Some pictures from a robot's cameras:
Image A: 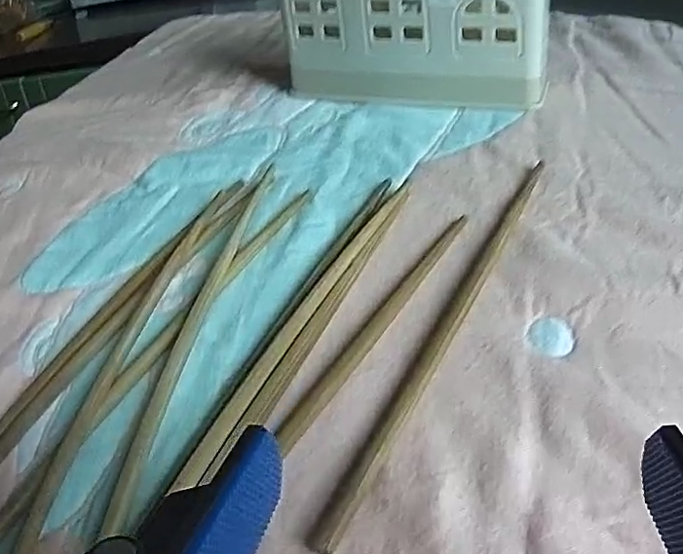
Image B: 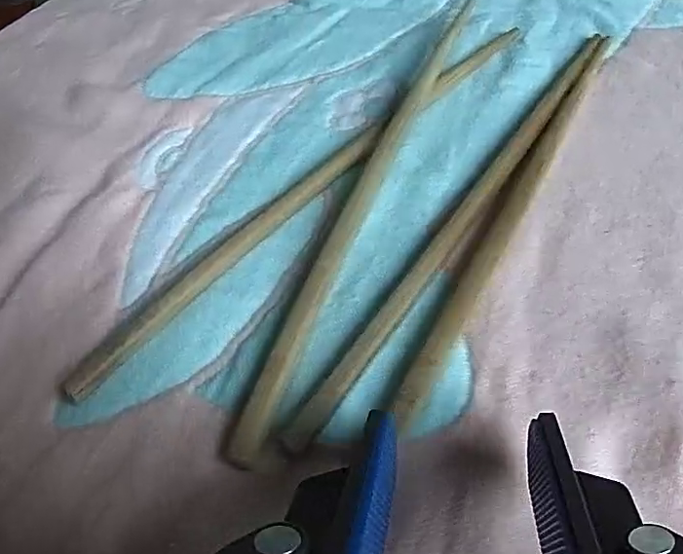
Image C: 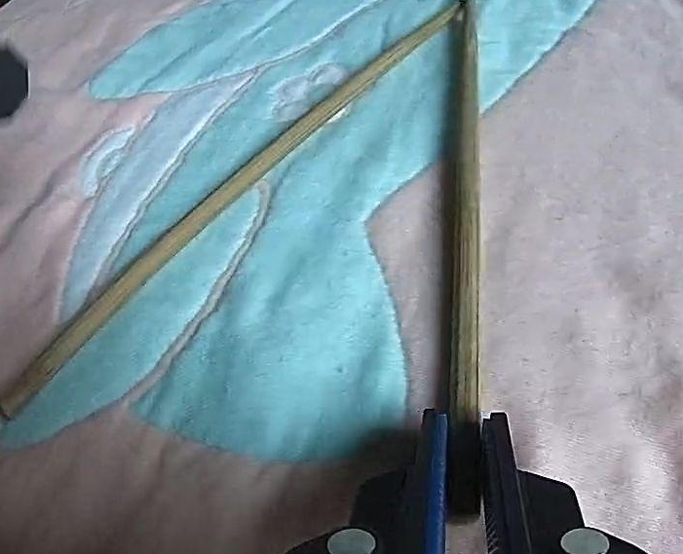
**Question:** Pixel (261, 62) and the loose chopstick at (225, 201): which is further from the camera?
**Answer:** pixel (261, 62)

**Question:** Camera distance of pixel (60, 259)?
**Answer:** 0.185 meters

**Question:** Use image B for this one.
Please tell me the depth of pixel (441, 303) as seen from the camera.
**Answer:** 0.162 meters

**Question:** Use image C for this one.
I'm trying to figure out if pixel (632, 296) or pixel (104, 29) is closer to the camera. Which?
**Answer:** pixel (632, 296)

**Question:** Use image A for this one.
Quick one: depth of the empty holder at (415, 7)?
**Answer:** 0.363 meters

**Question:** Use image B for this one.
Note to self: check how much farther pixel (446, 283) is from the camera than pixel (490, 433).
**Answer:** 0.032 meters

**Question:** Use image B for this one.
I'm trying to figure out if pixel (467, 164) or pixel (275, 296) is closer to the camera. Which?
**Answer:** pixel (275, 296)

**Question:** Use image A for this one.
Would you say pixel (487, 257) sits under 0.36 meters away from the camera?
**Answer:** yes

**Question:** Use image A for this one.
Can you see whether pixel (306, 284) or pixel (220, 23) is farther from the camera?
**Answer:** pixel (220, 23)

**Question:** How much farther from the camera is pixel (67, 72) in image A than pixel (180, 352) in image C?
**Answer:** 0.716 meters

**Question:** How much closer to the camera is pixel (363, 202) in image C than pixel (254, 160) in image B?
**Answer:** 0.040 meters

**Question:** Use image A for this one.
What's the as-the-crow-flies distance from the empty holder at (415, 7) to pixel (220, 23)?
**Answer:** 0.376 meters

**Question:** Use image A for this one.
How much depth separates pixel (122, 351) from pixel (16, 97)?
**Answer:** 0.688 meters

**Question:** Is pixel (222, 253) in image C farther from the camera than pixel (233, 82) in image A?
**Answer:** no

